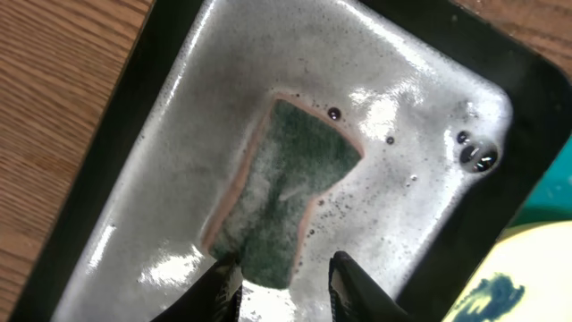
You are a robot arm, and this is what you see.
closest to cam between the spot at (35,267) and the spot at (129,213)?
the spot at (35,267)
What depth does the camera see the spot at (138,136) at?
15 centimeters
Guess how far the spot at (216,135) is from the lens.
16 centimeters
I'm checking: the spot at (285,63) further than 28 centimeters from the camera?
nope
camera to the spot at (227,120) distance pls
16 centimeters
